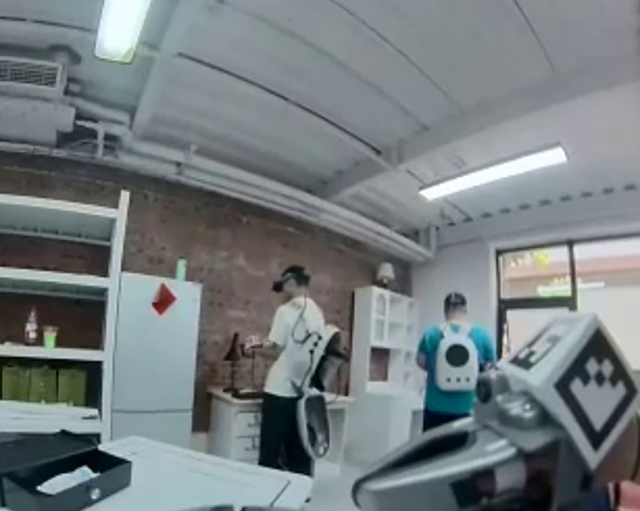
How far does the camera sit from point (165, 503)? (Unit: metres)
I'd estimate 0.42m.

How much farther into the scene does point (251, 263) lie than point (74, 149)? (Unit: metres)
0.98m.

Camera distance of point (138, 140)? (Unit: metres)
I'd say 2.13m.

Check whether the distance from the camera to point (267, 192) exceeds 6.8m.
no

